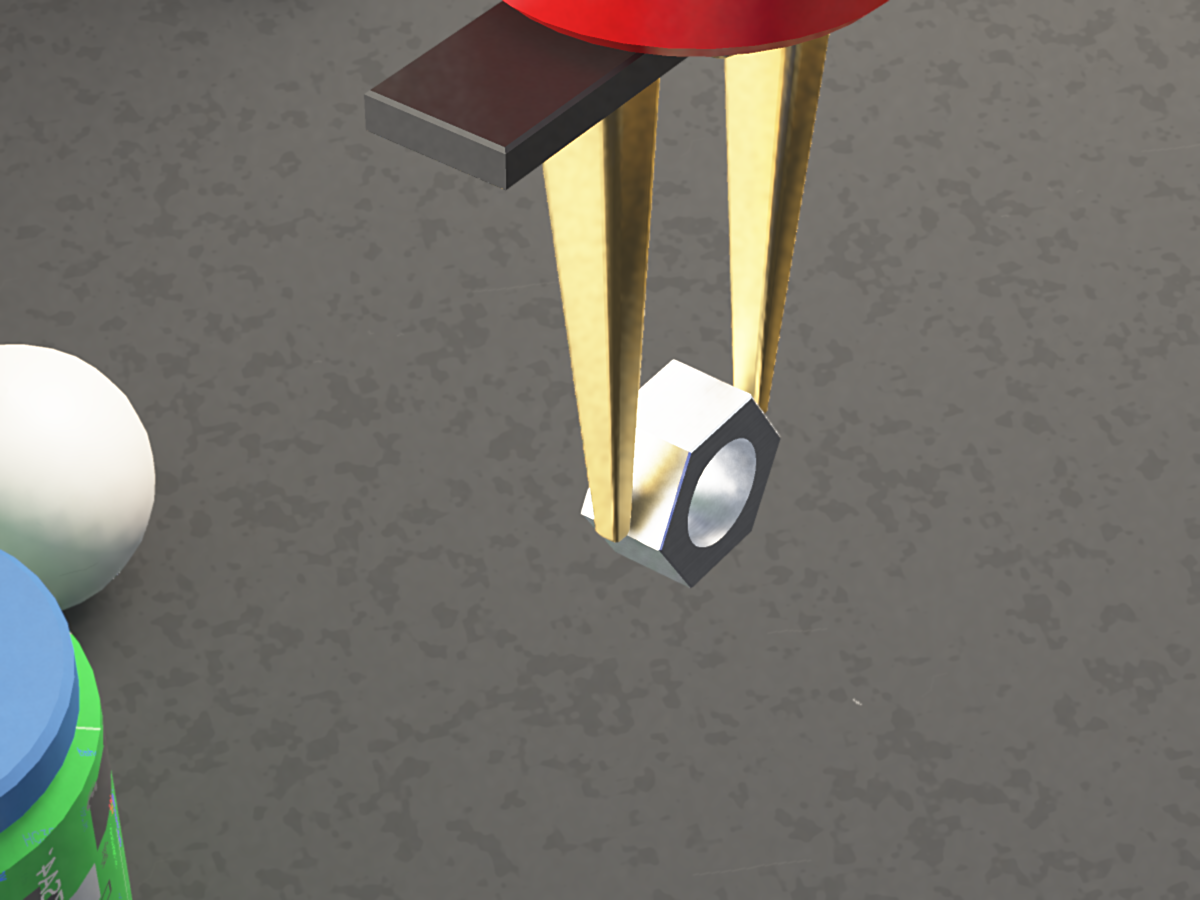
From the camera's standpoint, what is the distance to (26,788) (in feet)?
2.280

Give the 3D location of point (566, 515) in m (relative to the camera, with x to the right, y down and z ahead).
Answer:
(-0.009, 0.017, 0.884)

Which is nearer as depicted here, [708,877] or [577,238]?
[577,238]

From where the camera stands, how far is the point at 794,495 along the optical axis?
35.00 inches

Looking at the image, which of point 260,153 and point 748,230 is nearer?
point 748,230

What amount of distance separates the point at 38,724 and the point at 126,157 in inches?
11.85

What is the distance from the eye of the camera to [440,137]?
1.326 ft

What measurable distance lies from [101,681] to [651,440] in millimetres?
397

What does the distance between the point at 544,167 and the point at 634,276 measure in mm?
20

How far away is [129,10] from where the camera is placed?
100.4 centimetres

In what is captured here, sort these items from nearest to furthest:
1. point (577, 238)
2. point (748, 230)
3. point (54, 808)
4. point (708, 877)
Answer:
1. point (577, 238)
2. point (748, 230)
3. point (54, 808)
4. point (708, 877)

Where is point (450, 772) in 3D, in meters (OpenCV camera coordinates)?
(-0.036, 0.077, 0.831)

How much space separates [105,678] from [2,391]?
7.8 cm

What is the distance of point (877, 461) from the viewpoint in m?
0.897

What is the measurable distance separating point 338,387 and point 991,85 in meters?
0.215

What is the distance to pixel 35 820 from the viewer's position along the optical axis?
2.307 feet

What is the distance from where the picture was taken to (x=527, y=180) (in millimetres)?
961

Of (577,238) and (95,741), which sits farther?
(95,741)

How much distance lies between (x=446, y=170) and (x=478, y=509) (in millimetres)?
123

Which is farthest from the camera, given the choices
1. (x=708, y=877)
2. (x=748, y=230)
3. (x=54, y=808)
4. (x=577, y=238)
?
(x=708, y=877)

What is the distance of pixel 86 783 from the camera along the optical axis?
71.4 centimetres

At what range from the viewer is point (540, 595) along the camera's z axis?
867 mm

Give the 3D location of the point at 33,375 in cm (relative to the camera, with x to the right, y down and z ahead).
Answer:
(-13.5, -1.8, 82.4)
